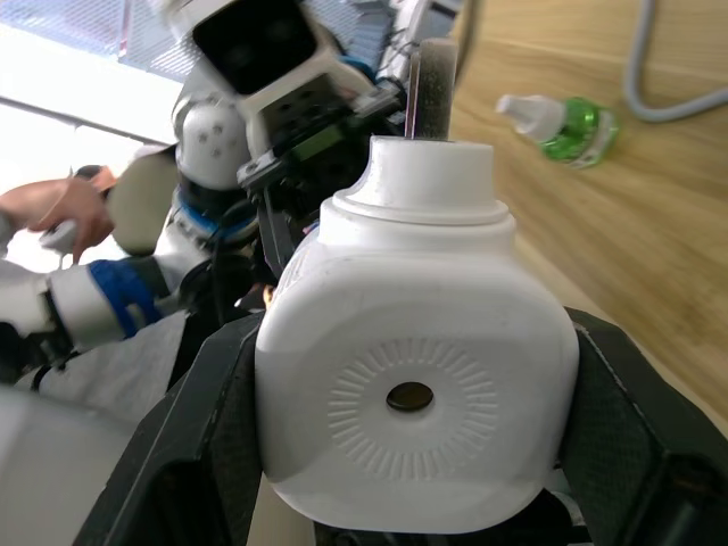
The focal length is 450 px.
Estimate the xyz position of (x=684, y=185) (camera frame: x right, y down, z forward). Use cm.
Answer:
(19.1, -5.3, 25.7)

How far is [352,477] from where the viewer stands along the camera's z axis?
84mm

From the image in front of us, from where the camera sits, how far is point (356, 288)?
0.228ft

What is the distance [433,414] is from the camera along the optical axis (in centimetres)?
8.0

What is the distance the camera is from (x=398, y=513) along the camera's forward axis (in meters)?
0.09

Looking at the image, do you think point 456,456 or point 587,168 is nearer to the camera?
point 456,456

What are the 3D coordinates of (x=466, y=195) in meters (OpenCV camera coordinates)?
(0.017, -0.013, 0.072)

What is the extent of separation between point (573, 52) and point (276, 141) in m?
0.31

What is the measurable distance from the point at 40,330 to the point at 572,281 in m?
0.37

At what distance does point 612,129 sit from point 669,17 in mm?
76

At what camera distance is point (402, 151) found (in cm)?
7.2

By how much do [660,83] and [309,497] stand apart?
0.33 meters

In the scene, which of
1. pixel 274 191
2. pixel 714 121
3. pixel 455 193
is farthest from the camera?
pixel 714 121

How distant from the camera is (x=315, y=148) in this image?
0.594ft

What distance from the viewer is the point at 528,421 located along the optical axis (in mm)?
78

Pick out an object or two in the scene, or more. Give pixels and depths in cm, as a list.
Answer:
- white cap (532, 115): 29.7 cm
- white mosquito repellent heater (414, 386): 8.1 cm

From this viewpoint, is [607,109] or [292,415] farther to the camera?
[607,109]

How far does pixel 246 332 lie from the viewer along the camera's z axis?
0.08 meters
